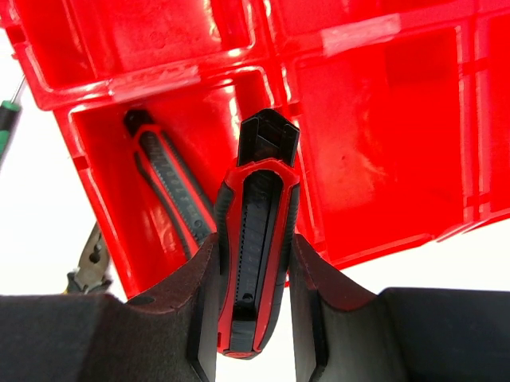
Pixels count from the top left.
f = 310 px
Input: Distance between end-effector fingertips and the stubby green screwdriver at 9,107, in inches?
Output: 8.0 inches
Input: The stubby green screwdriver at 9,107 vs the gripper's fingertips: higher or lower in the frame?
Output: higher
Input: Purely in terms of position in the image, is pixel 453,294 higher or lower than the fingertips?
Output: lower
